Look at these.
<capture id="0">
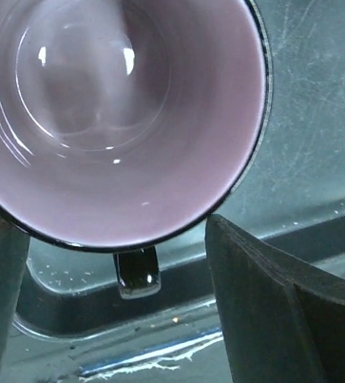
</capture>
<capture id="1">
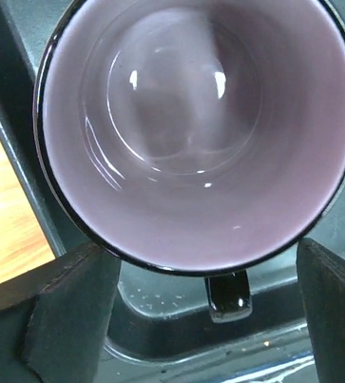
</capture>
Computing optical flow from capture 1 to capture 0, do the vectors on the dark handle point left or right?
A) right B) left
B)
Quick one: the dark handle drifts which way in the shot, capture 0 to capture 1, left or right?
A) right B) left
A)
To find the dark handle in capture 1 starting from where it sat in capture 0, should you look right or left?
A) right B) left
A)
